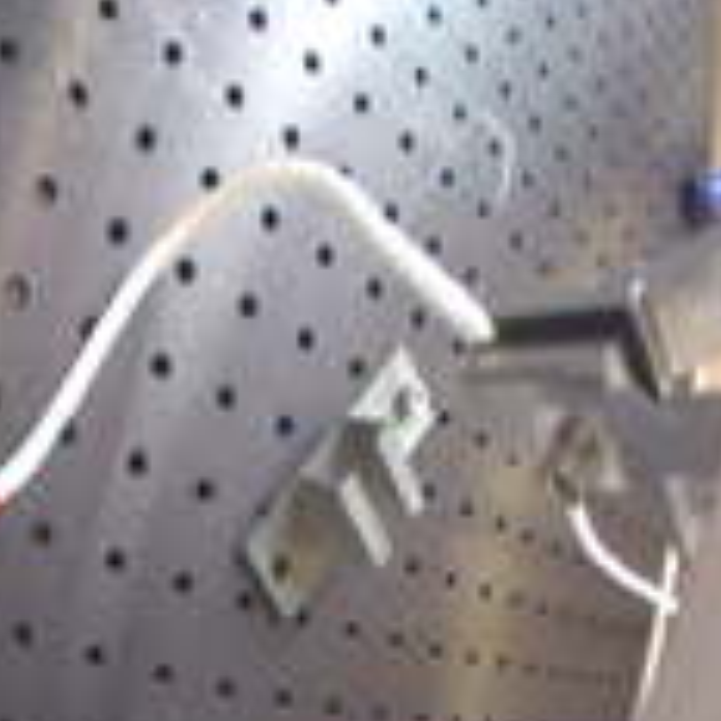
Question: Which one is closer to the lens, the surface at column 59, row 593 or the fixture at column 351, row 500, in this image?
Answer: The surface at column 59, row 593 is nearer.

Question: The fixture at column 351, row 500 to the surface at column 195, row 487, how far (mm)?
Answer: About 52 mm, straight-line.

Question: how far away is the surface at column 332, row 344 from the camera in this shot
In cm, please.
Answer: The camera is 24.2 cm from the surface at column 332, row 344.

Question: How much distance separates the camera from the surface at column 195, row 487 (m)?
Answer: Close to 0.210 m.

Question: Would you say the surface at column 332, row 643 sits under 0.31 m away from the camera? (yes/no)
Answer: yes

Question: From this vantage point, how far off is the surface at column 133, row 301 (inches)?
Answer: It's about 7.3 in away.

